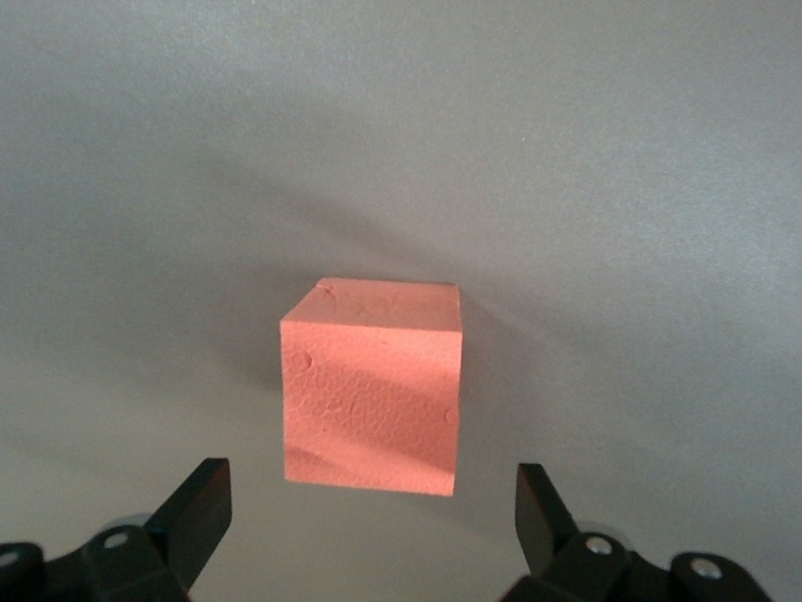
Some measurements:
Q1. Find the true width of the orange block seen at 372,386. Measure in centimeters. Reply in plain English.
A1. The physical width of the orange block seen at 372,386 comes out to 5.6 centimeters.

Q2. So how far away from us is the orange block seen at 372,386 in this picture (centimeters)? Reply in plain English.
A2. The depth of the orange block seen at 372,386 is 15.4 centimeters.

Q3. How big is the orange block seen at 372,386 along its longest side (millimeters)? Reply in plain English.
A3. Physically, the orange block seen at 372,386 is about 82 millimeters in length.

